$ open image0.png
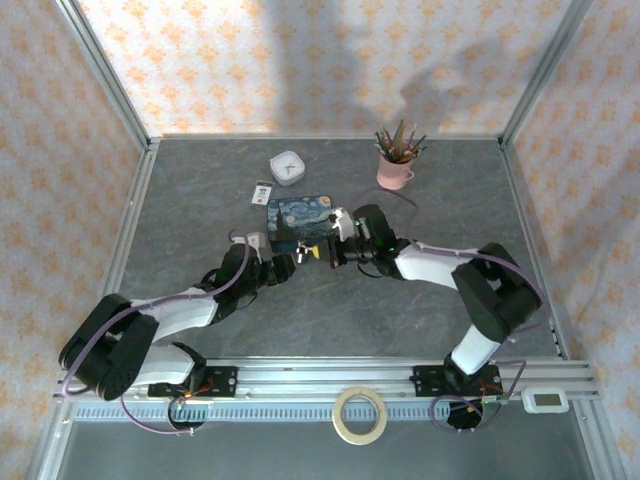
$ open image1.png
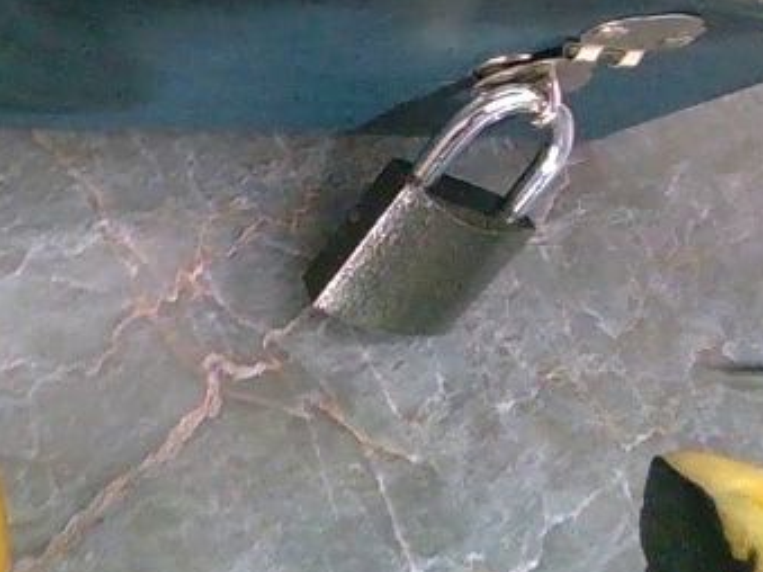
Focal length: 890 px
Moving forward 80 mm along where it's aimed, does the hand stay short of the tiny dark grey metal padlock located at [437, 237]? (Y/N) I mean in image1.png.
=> N.
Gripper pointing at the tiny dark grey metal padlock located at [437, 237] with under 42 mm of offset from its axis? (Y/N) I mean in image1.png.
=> Y.
